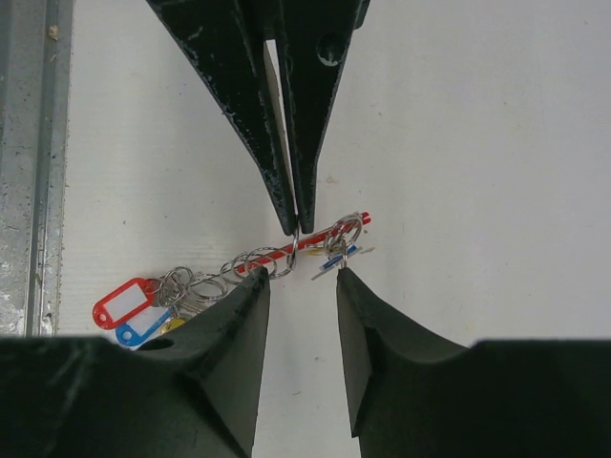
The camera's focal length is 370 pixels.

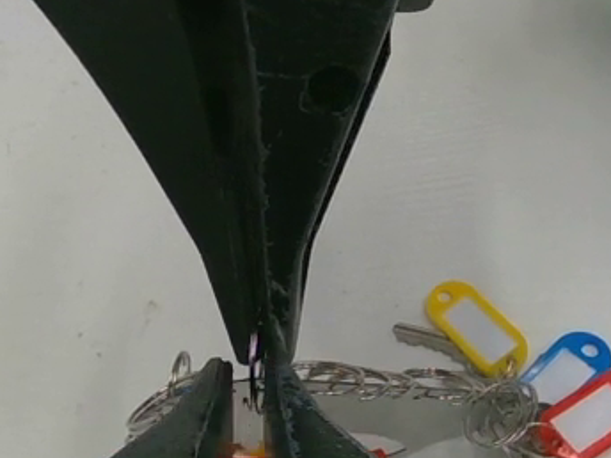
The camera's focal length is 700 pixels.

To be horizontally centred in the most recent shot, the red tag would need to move left.
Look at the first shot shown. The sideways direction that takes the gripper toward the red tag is left.
